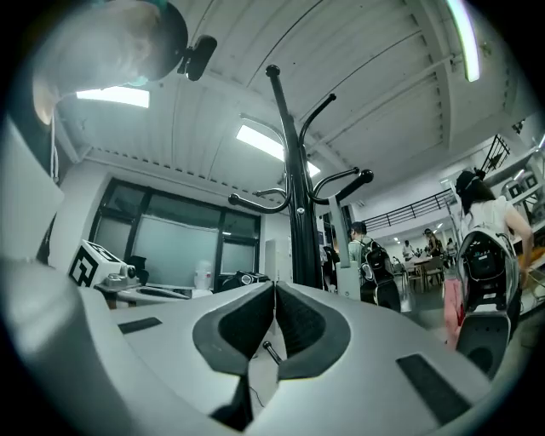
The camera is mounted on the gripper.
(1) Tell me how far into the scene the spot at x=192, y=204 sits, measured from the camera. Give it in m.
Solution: 2.60 m
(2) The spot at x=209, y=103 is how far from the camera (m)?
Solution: 1.11 m
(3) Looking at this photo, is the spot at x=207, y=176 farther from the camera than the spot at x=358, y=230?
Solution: yes
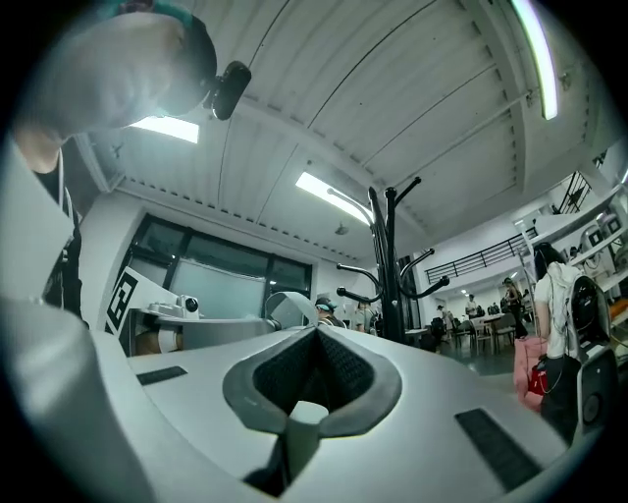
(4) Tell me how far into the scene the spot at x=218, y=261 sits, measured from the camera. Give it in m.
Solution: 2.50 m
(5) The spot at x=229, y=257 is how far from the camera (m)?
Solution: 2.65 m
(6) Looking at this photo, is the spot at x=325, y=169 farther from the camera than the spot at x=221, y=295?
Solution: no
